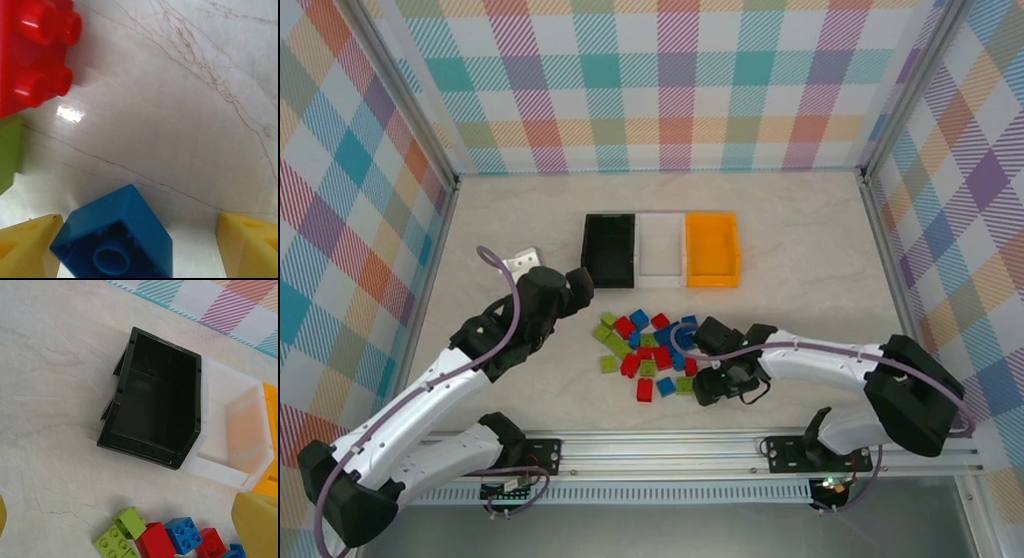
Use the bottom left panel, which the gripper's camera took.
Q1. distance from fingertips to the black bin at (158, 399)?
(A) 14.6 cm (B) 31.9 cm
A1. (B) 31.9 cm

